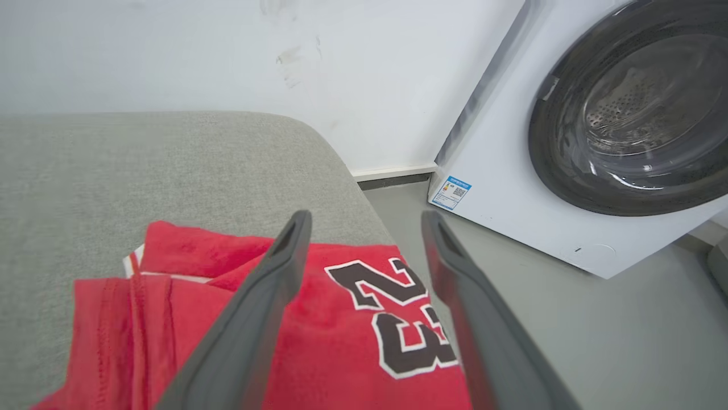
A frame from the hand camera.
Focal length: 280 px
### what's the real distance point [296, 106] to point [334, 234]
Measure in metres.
0.367 m

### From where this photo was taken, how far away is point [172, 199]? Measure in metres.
0.223 m

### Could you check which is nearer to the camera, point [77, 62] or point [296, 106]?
Point [77, 62]

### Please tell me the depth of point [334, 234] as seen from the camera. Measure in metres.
0.251 m

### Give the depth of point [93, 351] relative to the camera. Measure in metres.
0.118 m

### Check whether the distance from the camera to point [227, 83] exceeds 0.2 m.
Yep

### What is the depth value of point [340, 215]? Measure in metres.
0.272 m

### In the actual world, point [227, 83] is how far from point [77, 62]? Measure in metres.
0.189 m

